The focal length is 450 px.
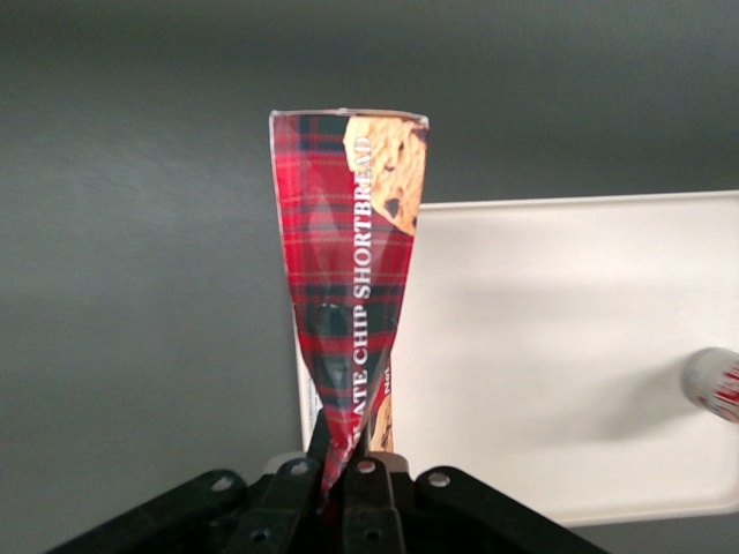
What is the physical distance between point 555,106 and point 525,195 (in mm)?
70

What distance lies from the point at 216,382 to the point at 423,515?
27.1 centimetres

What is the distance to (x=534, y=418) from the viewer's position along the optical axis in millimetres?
359

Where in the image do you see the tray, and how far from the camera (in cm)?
(554, 345), 35.4 cm

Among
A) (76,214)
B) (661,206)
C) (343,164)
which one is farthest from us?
(661,206)

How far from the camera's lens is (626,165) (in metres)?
0.345

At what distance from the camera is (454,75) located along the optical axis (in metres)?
0.330

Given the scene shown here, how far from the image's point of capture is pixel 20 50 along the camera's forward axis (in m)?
0.310

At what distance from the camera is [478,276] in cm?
34.4

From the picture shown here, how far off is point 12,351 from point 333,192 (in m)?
0.345

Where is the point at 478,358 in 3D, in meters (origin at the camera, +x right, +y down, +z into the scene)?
(0.083, 0.059, 0.351)

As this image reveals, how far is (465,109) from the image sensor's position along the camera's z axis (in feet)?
1.091

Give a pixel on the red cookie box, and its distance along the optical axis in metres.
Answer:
(346, 277), 0.112 metres

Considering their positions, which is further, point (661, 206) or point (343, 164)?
point (661, 206)

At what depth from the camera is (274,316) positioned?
339 millimetres

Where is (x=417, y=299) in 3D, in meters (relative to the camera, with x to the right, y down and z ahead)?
(0.034, 0.013, 0.343)

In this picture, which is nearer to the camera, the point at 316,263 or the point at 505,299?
the point at 316,263

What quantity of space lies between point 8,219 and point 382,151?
0.338 meters

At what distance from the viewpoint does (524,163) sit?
339 mm
